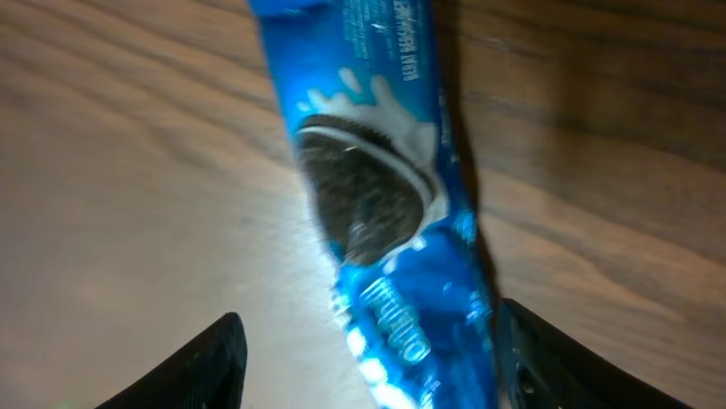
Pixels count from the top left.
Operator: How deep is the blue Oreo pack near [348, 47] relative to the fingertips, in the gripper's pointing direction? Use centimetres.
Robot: 3.0 cm
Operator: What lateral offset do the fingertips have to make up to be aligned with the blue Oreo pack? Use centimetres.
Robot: left 0.3 cm
